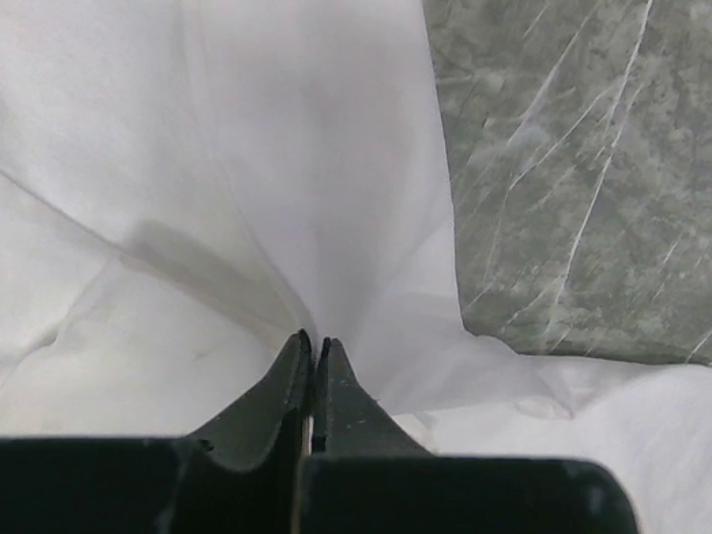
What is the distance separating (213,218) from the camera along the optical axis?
17.2cm

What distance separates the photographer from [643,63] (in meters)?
0.22

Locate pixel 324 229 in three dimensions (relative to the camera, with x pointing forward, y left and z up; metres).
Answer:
(0.186, 0.011, 0.013)

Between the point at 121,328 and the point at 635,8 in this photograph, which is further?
the point at 635,8

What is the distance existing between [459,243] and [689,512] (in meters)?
0.33

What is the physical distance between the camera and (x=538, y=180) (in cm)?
21.9

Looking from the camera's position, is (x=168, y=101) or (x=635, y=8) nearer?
(x=168, y=101)

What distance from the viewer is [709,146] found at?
25.0 cm

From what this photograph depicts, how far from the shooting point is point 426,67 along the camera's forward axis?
0.18 metres

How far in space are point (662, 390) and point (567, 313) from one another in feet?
0.36

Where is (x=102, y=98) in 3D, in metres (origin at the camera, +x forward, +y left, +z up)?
(0.149, 0.071, 0.047)

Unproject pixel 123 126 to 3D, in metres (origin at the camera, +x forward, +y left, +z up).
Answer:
(0.153, 0.068, 0.041)

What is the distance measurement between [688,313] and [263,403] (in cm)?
28.2

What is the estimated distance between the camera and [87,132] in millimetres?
151

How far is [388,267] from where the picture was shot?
0.20 meters

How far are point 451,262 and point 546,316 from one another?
0.07 metres

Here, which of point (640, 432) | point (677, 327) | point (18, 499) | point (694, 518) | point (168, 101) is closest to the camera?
point (18, 499)

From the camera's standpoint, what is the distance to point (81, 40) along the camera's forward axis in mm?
142

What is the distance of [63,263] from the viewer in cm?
16.1

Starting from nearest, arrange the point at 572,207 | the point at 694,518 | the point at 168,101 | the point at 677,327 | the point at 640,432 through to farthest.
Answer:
the point at 168,101 < the point at 572,207 < the point at 677,327 < the point at 640,432 < the point at 694,518

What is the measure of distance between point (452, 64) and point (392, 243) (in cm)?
6.5

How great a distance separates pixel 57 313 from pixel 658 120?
0.809 ft

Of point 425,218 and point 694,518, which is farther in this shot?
point 694,518
